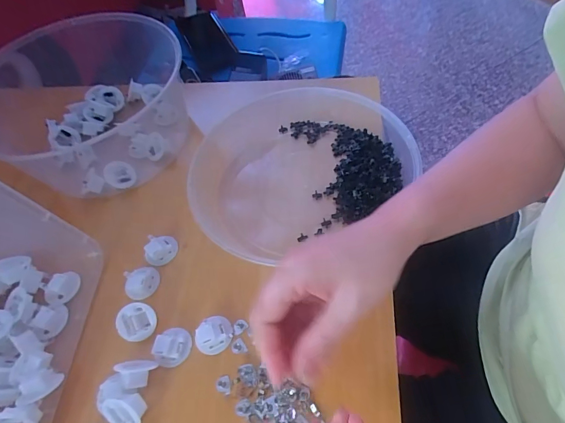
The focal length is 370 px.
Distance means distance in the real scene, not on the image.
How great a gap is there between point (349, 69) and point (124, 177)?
3.882 ft

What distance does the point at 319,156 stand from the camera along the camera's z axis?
430mm

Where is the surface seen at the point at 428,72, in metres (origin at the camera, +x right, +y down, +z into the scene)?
(0.574, -0.545, 1.403)

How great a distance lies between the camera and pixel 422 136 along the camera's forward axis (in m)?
1.113

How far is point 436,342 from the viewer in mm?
425

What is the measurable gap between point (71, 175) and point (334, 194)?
0.348m

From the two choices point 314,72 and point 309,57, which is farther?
point 309,57

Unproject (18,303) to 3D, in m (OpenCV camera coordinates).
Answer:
(-0.249, 0.087, 0.374)

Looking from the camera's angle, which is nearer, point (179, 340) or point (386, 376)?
point (386, 376)

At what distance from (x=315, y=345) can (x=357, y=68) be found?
4.615ft

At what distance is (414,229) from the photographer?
0.784ft

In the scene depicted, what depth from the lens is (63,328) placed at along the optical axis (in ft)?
1.201

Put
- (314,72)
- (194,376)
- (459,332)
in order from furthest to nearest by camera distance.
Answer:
(314,72) > (459,332) > (194,376)

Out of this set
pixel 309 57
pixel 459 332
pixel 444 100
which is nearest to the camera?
pixel 459 332

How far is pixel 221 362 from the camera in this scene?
0.321 m

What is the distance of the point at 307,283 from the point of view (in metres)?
0.222

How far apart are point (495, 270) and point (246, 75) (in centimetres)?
52.2

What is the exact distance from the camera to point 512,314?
0.299 m

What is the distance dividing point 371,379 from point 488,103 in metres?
1.256

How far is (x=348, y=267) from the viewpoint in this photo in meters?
0.222

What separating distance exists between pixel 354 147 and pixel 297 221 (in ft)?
0.378

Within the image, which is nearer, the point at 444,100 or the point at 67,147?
the point at 67,147

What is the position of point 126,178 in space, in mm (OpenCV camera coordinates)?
(-184, -40, 460)
